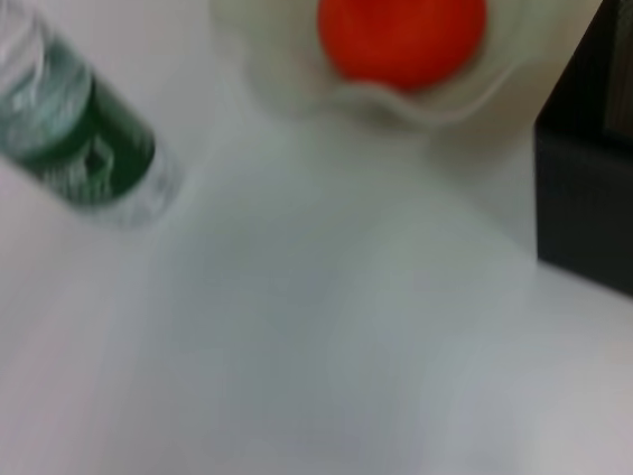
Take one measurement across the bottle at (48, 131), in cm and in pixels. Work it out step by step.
Real size ≈ 5.5 cm
Opposite edges: (15, 164), (101, 80)
Apparent size = √((101 − 15)² + (164 − 80)²) = 120 px
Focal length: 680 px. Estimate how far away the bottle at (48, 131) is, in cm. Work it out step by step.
Distance = focal length × real size ÷ apparent size = 680 × 5.5 ÷ 120 = 31.2 cm
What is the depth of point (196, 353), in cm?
33.5
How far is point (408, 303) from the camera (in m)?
0.317
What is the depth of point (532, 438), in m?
0.278
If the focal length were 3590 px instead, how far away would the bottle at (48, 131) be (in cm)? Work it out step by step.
Distance = focal length × real size ÷ apparent size = 3590 × 5.5 ÷ 120 = 164.5 cm
